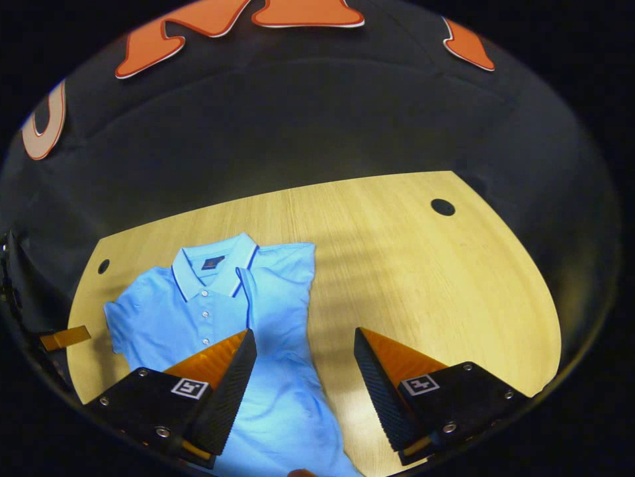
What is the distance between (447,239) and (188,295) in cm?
42.7

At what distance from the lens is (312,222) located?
361mm

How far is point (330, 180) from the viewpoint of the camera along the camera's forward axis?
0.431 metres

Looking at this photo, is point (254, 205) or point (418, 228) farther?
point (254, 205)

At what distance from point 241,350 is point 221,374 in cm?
3.0

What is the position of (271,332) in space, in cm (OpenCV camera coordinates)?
(-5.3, 12.8, 22.5)

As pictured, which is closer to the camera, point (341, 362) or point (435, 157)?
point (341, 362)

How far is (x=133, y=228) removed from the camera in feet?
1.349

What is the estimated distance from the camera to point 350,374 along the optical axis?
19.0cm

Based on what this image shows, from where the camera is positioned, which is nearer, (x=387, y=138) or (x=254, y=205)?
(x=387, y=138)

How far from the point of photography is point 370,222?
0.350 metres

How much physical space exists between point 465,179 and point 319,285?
50.3 centimetres

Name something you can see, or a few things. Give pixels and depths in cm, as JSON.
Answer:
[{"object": "shirt", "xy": [185, 318], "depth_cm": 24.3}]

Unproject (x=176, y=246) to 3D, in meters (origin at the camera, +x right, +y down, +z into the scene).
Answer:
(-0.275, 0.017, 0.351)

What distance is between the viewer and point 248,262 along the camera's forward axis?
0.296m

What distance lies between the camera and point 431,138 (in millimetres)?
341

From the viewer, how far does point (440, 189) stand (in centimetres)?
40.0

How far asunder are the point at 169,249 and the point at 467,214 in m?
0.603
